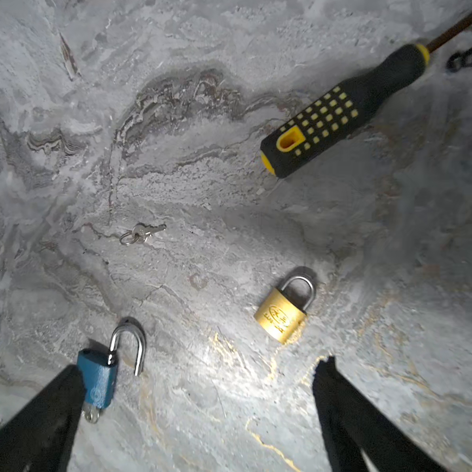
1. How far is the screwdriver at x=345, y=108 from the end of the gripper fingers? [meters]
0.145 meters
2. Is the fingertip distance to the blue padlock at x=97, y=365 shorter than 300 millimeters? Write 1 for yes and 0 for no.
1
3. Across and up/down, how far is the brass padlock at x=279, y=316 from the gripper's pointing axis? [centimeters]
5.3 centimeters right, then 3.5 centimeters down
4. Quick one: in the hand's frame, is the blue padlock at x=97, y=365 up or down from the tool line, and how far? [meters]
0.110 meters down
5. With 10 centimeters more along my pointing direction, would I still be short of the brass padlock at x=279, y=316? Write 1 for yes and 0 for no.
0
